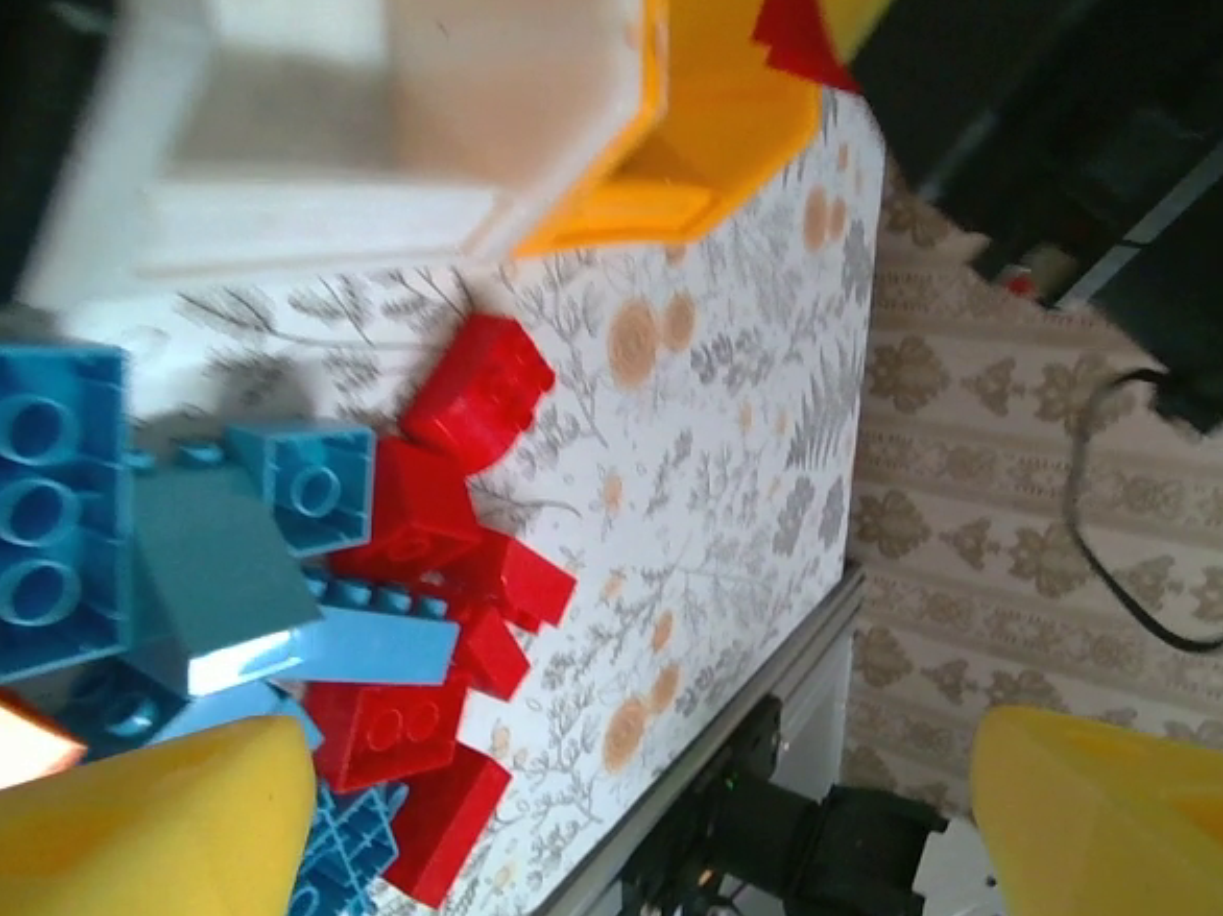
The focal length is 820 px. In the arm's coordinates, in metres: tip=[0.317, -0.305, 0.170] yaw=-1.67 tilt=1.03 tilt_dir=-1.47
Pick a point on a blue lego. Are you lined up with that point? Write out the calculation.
Blue lego: at (40, 407)
Spot straight below the gripper: (84, 535)
Offset right in the image ≈ -0.003 m
Offset up in the image ≈ 0.026 m
Image right, in the arm's axes = (cos(yaw), sin(yaw)) = (cos(-1.67), sin(-1.67)) = (-0.099, -0.995)
Image up, in the arm's axes = (-sin(yaw), cos(yaw)) = (0.995, -0.099)
Move = offset right × image right + offset up × image up = -0.003 × (-0.099, -0.995) + 0.026 × (0.995, -0.099) = (0.026, 0.000) m
Target = tip + move = (0.317, -0.305) + (0.026, 0.000) = (0.343, -0.305) m
Length of the move = √(0.026² + 0.000²) = 0.026 m
Lined up (within 0.02 m)? 0.026 ≥ 0.02, so no
